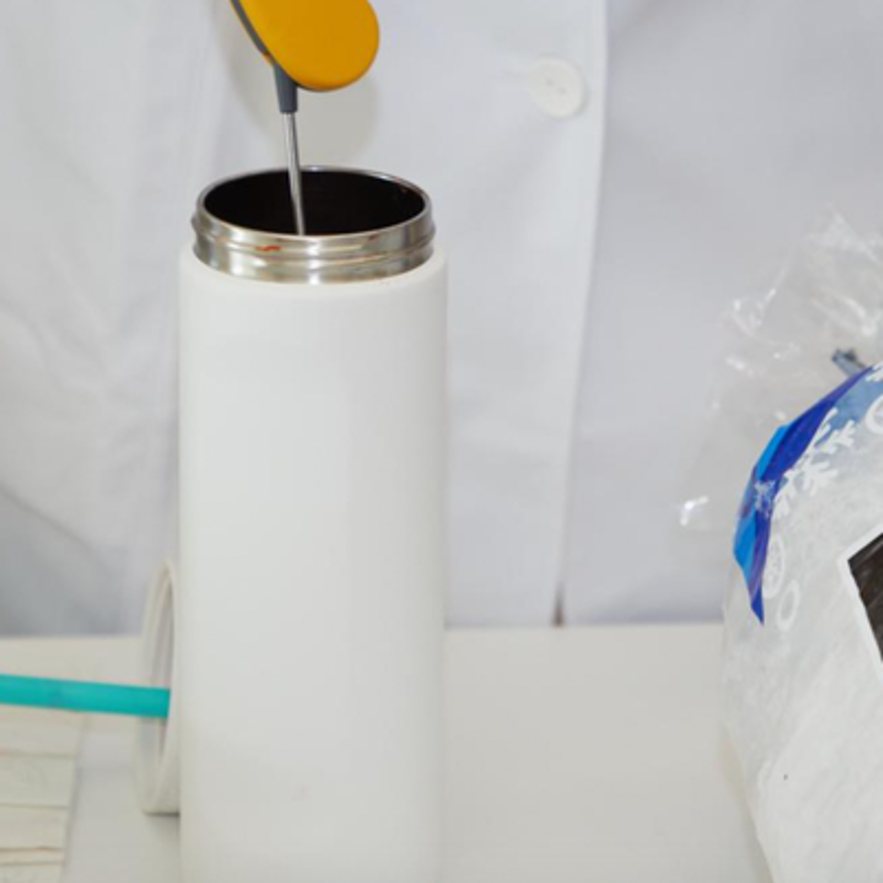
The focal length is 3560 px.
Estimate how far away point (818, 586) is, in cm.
103.0
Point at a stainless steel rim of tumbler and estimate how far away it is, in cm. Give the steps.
Position in the image: (318, 249)
Edge pixels: (194, 247), (434, 234)
Apparent size = √((434 − 194)² + (247 − 234)²) = 240 px
Actual size ≈ 6.7 cm
Depth = focal length × actual size / apparent size = 3560 × 6.7 / 240 = 99.4 cm
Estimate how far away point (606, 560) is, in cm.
137.1
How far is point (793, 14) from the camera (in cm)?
132.6
